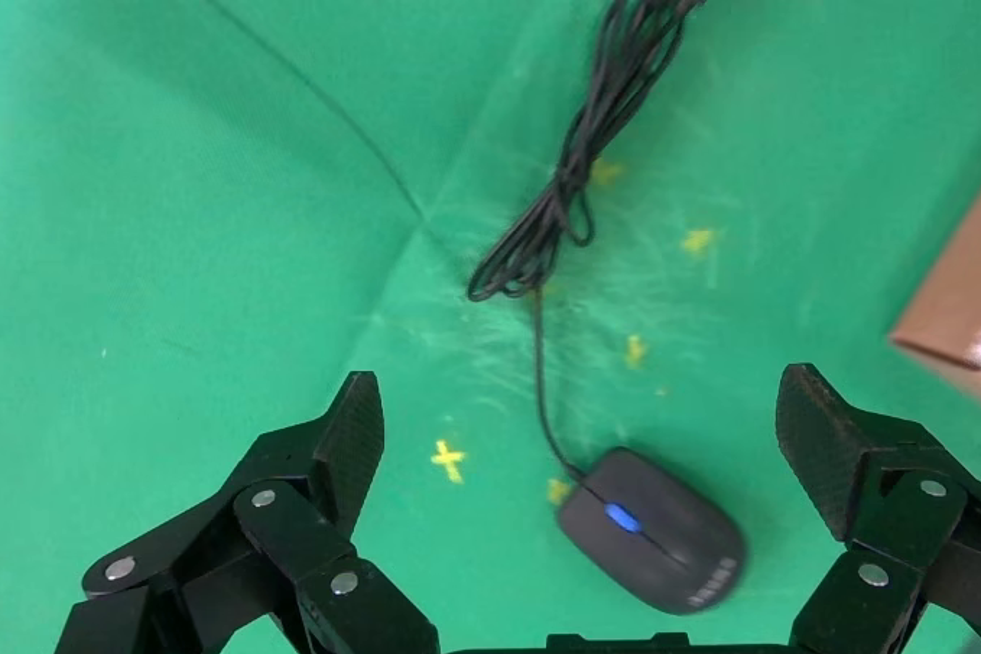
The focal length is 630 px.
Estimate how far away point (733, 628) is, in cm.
36.2
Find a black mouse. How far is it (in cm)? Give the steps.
Position in the image: (652, 532)
Edge pixels: (619, 583), (691, 488)
Size in the image = sqrt((691 - 619)^2 + (583 - 488)^2) = 119 px
Actual size: about 6.1 cm
Depth = focal length * actual size / size in the image = 630 * 6.1 / 119 = 32.3 cm
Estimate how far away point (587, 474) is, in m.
0.309
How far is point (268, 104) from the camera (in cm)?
23.7
